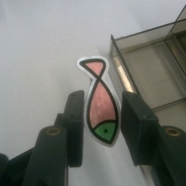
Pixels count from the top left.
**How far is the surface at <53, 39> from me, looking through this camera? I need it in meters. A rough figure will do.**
It's about 0.20 meters away.

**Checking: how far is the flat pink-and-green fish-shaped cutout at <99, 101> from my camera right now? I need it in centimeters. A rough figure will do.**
It's roughly 9 centimeters from the lens.

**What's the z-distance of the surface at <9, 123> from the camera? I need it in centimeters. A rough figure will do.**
The depth is 16 centimeters.

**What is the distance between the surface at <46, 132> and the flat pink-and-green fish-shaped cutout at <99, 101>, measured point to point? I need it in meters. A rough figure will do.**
Close to 0.03 meters.

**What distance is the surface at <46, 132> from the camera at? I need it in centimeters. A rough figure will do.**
Roughly 7 centimeters.

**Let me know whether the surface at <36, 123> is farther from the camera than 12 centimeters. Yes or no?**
Yes

